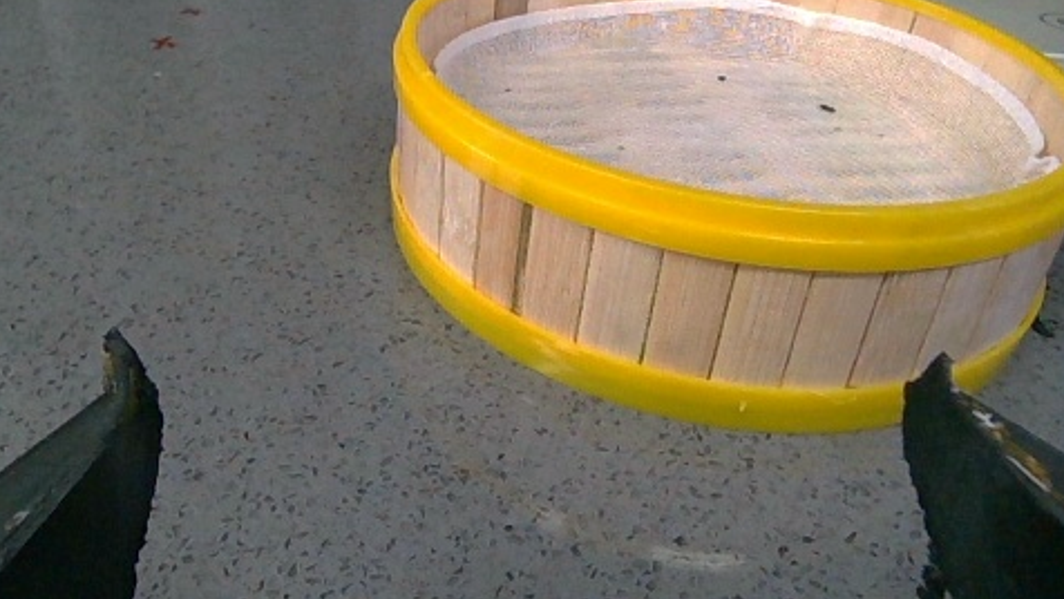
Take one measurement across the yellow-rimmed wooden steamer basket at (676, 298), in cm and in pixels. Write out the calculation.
Physical size ≈ 17.9 cm
Edges: (398, 138), (1058, 242)
Size in pixels = √((1058 − 398)² + (242 − 138)²) = 668 px
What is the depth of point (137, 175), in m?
0.333
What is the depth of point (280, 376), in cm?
24.3
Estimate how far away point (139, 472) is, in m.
0.092
